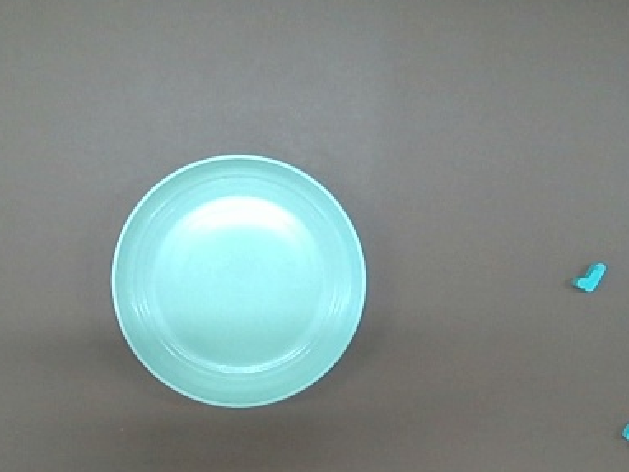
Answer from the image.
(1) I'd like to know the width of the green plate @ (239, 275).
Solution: 19.5 centimetres
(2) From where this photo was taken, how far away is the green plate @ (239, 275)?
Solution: 51.5 centimetres
